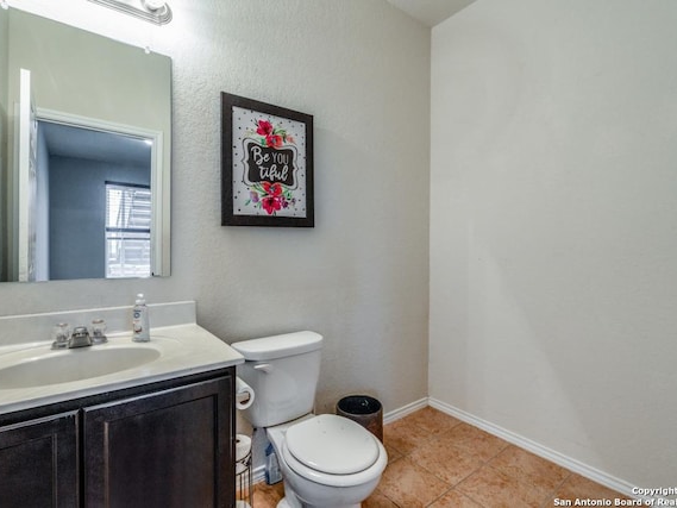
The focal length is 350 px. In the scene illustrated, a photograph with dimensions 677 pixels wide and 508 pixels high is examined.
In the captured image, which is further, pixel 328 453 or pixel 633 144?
pixel 633 144

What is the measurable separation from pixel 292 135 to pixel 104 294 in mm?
1132

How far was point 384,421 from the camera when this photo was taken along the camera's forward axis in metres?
2.31

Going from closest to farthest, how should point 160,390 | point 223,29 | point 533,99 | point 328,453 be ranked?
point 160,390, point 328,453, point 223,29, point 533,99

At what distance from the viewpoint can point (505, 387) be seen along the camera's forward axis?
2.19 m

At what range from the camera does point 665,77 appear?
1.62 meters

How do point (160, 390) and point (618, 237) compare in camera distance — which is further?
point (618, 237)

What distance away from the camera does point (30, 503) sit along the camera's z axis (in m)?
0.81

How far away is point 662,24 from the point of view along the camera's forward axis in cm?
163

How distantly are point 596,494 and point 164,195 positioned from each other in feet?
8.01

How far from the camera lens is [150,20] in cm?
136

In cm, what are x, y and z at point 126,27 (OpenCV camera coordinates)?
(-85, -90, 137)

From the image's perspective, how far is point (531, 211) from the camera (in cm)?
206

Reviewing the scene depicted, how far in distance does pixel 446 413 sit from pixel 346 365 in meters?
0.91

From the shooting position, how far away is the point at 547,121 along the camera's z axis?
1.98 metres

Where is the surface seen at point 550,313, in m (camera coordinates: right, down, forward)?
(1.17, 0.33, 1.99)

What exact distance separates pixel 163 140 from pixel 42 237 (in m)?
0.58

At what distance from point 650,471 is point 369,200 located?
1.91m

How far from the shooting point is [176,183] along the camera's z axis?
149cm

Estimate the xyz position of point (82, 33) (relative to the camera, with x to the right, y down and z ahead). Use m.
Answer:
(-0.96, -0.83, 1.28)

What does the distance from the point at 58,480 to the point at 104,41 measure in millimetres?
1480

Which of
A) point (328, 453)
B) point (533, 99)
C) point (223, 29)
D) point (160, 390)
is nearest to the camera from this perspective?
point (160, 390)

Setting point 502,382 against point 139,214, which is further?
point 502,382
